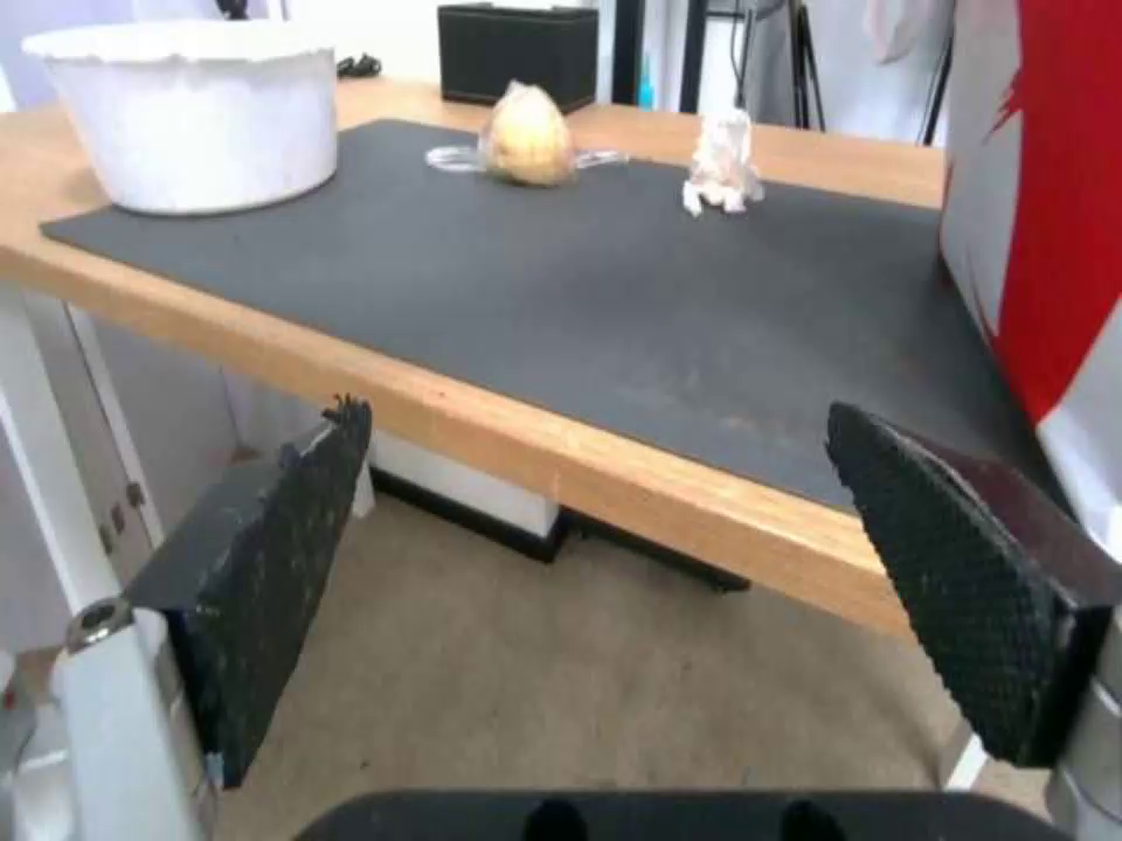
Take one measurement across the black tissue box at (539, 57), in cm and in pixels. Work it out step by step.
Real span ≈ 22.4 cm
Edges: (439, 52), (596, 61)
Span in the image = √((596 - 439)² + (61 - 52)²) = 157 px
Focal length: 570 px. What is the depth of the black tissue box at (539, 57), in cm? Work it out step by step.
Depth = focal length × real span / span in the image = 570 × 22.4 / 157 = 81.3 cm
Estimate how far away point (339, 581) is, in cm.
128.9
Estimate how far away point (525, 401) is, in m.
0.298
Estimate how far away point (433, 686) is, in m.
1.119
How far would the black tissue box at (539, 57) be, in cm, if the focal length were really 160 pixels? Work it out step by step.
Depth = focal length × real span / span in the image = 160 × 22.4 / 157 = 22.8 cm
